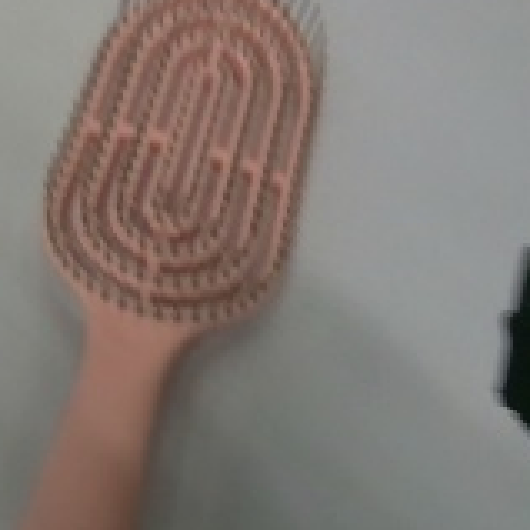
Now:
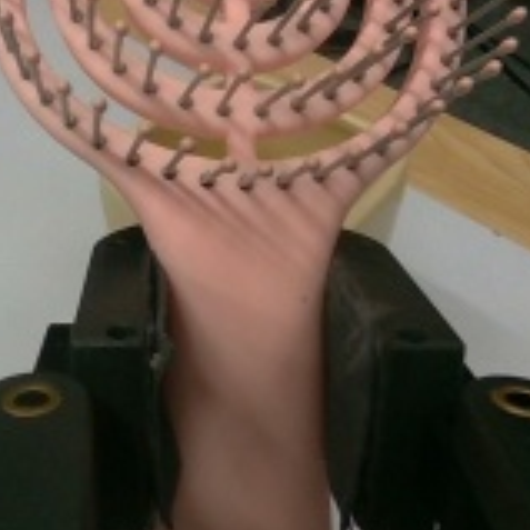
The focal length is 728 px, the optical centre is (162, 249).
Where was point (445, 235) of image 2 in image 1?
out of view
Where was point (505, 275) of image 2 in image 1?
out of view
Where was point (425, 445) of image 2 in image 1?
on the gripper
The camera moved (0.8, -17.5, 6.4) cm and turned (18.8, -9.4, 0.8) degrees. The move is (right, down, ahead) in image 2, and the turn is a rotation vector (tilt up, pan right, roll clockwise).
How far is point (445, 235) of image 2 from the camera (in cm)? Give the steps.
Same point in image 1: out of view, so can't triangulate
Depth ~ 36.4 cm
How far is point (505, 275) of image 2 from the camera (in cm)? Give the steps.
Same point in image 1: out of view, so can't triangulate
Depth ~ 34.5 cm
